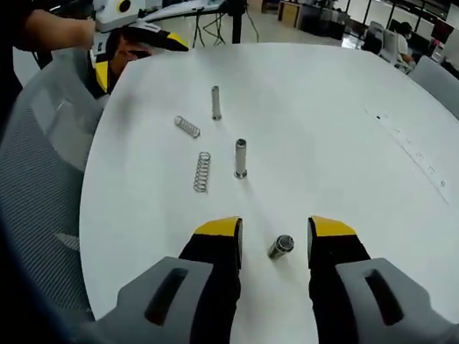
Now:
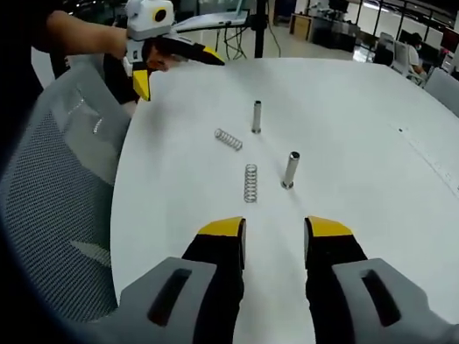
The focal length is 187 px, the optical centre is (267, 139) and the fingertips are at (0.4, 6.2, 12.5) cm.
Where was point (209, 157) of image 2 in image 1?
[170, 146]
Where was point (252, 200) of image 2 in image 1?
[202, 189]
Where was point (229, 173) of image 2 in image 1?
[185, 162]
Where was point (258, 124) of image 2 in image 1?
[219, 111]
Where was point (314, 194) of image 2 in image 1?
[276, 184]
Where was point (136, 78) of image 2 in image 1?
[97, 70]
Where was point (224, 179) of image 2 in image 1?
[179, 167]
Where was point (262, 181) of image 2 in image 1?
[214, 170]
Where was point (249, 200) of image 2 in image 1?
[199, 189]
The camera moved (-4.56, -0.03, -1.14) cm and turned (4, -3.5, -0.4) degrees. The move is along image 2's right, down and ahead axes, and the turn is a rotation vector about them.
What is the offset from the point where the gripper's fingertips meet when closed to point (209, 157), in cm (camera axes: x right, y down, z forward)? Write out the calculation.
Same point in image 1: (170, 146)
Lens distortion: too large to triangulate
Estimated depth ≈ 26.5 cm
Right of the camera ≈ -8.6 cm
Down from the camera ≈ 2.7 cm
From the fingertips = (right, down, depth) − fingertips = (-8.6, 2.7, 26.5) − (0.4, 6.2, 12.5) = (-9.0, -3.5, 14.0) cm
Between the fingers? no
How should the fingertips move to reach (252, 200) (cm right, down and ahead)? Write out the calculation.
Same point in image 1: (202, 189)
Lens distortion: too large to triangulate
Estimated depth ≈ 21.8 cm
Right of the camera ≈ -1.8 cm
Down from the camera ≈ 7.4 cm
From the fingertips = (right, down, depth) − fingertips = (-1.8, 7.4, 21.8) − (0.4, 6.2, 12.5) = (-2.2, 1.2, 9.3) cm
Between the fingers? no
